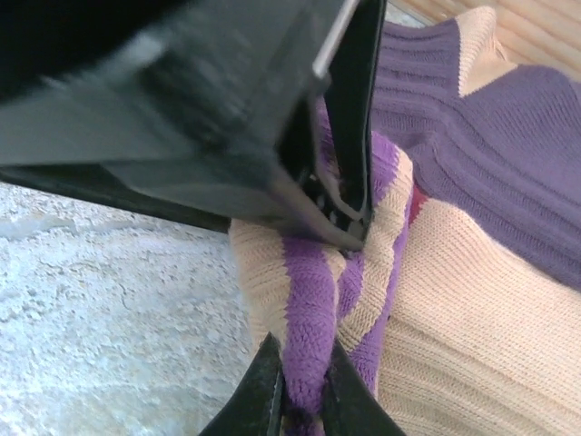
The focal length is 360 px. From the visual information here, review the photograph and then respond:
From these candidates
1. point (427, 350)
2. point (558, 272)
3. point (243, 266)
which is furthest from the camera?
point (558, 272)

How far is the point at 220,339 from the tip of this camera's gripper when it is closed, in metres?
0.033

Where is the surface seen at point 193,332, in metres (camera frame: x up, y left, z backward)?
(-0.037, 0.032, -0.114)

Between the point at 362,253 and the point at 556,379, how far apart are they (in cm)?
8.3

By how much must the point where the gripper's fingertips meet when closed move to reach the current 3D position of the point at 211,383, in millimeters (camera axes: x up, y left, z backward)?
(-16, 27, -14)

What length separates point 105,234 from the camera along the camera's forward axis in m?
0.123

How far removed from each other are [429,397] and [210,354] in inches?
2.81

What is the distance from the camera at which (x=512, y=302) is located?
0.125 metres

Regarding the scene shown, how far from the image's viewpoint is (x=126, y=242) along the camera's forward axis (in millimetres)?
123

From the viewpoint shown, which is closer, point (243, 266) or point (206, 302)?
point (243, 266)

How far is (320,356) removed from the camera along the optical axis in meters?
0.075

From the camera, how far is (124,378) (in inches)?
4.18

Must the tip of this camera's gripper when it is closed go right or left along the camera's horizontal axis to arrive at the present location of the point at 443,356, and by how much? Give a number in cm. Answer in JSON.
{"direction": "right", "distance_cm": 4.6}

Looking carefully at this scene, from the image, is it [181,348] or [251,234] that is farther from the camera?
[181,348]

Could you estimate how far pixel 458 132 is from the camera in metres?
0.147

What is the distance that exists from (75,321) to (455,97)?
168 millimetres

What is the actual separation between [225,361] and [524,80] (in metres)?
0.167

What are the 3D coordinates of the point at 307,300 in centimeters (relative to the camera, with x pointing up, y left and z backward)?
(-1.9, -0.3, -8.2)

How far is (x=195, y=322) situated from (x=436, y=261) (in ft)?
0.269

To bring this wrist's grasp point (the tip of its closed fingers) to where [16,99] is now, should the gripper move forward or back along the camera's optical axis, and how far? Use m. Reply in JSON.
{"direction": "back", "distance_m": 0.060}

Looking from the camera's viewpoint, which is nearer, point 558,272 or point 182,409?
point 182,409

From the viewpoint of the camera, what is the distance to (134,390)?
0.346 ft

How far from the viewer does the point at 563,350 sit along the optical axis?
0.399 feet

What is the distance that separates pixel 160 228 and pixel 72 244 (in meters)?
0.029

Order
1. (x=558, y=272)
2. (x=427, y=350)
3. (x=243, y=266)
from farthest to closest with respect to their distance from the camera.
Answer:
(x=558, y=272) → (x=427, y=350) → (x=243, y=266)

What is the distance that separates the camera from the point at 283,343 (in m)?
0.078

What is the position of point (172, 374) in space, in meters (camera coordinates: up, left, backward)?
(-0.048, 0.037, -0.108)
